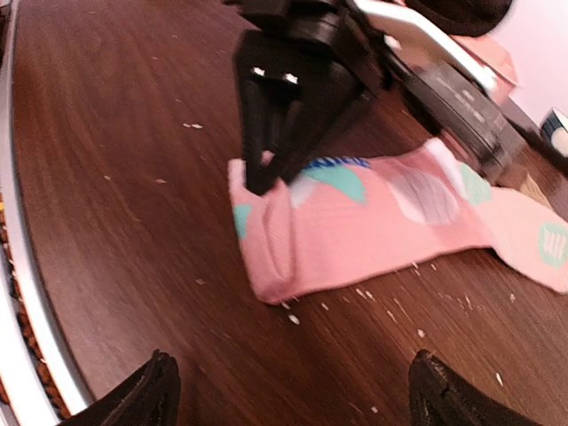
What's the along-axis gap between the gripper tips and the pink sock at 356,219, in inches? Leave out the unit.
3.7
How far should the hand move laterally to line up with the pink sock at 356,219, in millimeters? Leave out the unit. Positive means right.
37
